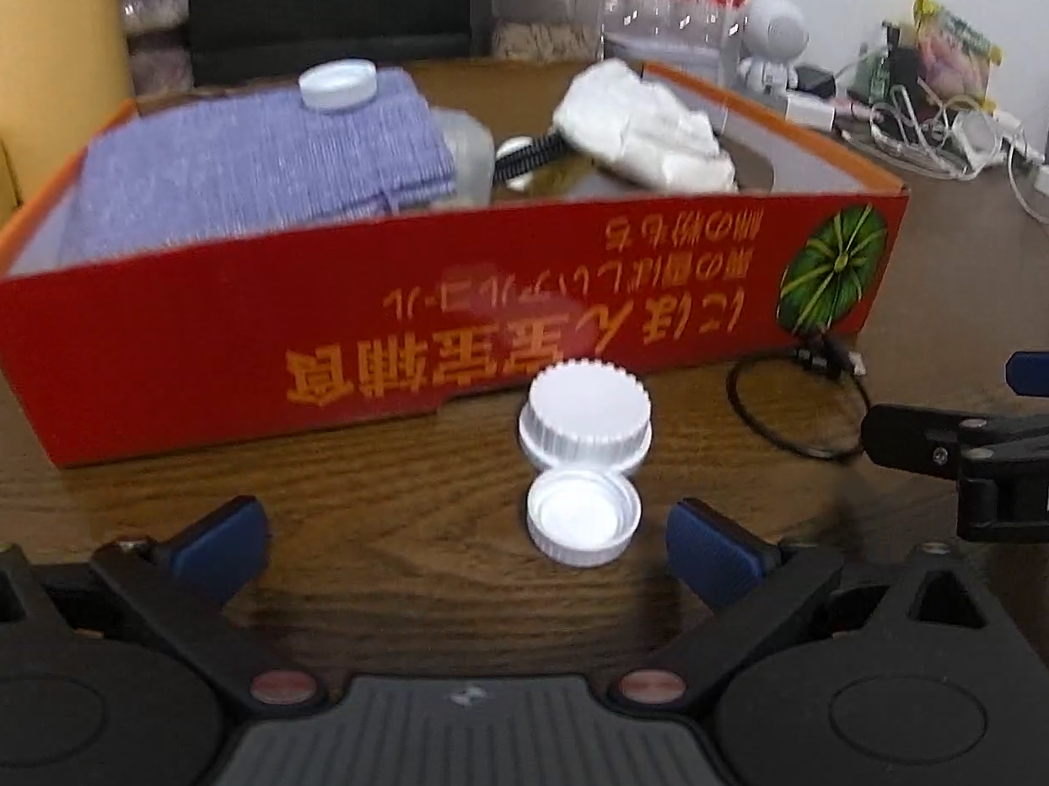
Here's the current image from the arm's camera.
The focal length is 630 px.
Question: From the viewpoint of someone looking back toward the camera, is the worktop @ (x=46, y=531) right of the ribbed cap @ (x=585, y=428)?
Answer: yes

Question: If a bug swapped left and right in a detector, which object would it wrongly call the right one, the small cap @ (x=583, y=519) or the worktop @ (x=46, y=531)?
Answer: the worktop

